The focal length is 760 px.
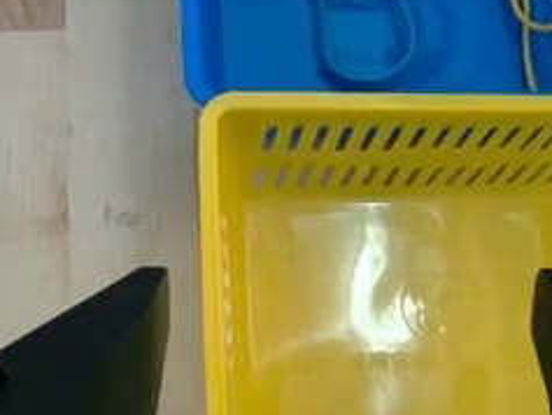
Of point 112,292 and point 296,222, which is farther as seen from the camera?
point 296,222

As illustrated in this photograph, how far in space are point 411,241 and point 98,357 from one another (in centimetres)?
18.0

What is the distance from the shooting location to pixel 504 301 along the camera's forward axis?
24.7cm

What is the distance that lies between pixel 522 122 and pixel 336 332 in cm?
8.4

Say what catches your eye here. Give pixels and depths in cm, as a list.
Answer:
- yellow basket (469, 327): 24.3 cm

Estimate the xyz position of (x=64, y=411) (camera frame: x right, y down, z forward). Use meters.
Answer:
(-0.019, 0.019, 0.070)

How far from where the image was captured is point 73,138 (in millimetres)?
244

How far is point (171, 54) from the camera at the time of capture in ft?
0.843

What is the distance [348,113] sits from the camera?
19.6cm

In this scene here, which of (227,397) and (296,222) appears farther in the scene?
(296,222)

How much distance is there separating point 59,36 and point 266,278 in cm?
10.7

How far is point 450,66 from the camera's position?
0.270 metres

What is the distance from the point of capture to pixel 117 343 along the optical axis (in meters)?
0.083

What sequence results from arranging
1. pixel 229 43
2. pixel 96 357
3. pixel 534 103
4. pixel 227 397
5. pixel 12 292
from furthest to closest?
pixel 229 43, pixel 12 292, pixel 534 103, pixel 227 397, pixel 96 357

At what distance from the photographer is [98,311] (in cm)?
9.0

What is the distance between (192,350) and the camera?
0.763ft

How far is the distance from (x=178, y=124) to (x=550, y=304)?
0.558 feet

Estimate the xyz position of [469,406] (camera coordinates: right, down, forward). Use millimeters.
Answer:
(60, 61, 237)
